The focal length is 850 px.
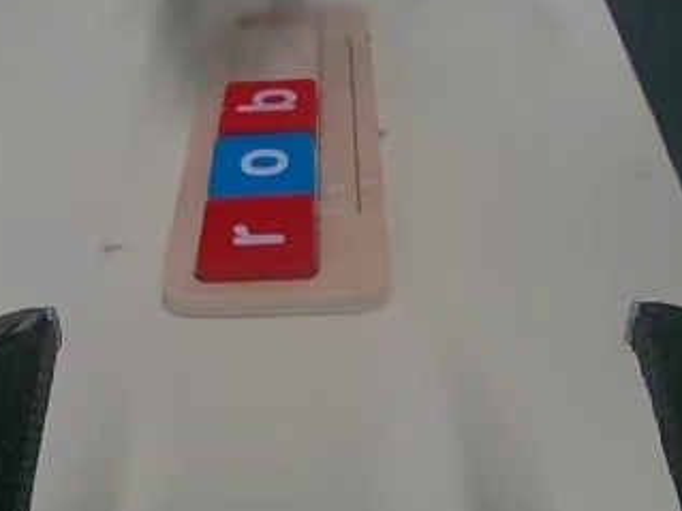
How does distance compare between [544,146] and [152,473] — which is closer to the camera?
[152,473]

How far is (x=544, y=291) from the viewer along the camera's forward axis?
22.9 centimetres

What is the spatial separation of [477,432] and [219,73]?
0.181m

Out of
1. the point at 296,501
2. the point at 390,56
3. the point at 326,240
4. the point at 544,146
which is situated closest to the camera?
the point at 296,501

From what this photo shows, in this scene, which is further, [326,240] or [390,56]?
[390,56]

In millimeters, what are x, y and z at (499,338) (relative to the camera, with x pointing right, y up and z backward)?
(40, -21, -217)

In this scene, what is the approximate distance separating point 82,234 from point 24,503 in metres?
0.173

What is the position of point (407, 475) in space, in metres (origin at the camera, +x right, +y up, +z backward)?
(0.014, -0.049, -0.187)

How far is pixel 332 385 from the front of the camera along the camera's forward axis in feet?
0.679

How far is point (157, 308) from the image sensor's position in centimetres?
22.9

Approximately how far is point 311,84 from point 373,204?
0.210ft

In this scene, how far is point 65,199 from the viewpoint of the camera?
0.267 m

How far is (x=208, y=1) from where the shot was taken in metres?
0.370

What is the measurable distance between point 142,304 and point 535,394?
0.346 ft

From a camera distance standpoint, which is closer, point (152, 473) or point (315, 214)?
point (152, 473)

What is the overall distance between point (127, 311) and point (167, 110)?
103 millimetres

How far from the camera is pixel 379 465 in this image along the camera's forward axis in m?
0.190

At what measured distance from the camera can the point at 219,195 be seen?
25.0 cm

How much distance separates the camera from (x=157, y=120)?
300mm

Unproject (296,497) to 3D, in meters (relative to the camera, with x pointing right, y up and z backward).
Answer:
(-0.010, -0.053, -0.184)

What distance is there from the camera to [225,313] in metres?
0.225

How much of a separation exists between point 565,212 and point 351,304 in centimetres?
7.4

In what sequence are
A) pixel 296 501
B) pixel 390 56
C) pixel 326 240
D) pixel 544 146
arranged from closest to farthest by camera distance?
pixel 296 501 → pixel 326 240 → pixel 544 146 → pixel 390 56
